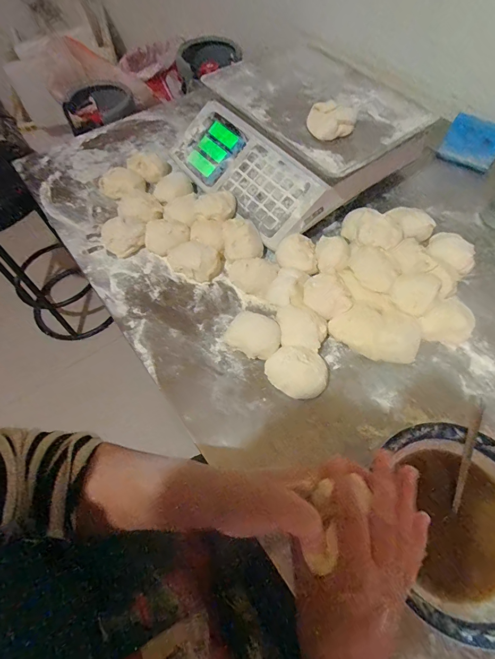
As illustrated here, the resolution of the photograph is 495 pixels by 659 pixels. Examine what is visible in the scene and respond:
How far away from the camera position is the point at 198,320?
0.483 metres

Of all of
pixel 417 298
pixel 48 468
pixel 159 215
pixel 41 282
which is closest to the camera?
pixel 48 468

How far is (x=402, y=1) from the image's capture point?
1.934 feet

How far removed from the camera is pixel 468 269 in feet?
1.671

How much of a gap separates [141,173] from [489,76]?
26.19 inches

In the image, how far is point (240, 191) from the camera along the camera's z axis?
55.3 centimetres

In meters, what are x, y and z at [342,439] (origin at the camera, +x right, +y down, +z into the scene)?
(0.113, 0.131, 0.399)

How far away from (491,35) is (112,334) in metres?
1.354

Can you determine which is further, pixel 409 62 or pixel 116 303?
pixel 409 62

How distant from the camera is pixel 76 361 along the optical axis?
1.354m

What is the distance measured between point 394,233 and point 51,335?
1.272 metres

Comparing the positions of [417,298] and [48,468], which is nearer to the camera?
[48,468]

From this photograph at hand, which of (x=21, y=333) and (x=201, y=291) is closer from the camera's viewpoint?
(x=201, y=291)

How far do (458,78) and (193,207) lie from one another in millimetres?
579

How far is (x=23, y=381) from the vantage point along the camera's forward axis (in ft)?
4.225

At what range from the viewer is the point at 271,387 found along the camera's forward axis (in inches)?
16.97

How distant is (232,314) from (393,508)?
1.023 ft

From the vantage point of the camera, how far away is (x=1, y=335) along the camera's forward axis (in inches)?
48.58

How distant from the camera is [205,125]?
0.601m

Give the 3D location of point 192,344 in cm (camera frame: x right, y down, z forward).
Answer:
(-7.5, 2.0, 45.9)

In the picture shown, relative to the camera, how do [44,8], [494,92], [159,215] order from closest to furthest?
[159,215] → [494,92] → [44,8]

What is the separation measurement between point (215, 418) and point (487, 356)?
367 mm

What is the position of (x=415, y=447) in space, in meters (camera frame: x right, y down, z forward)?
(0.178, 0.126, 0.357)
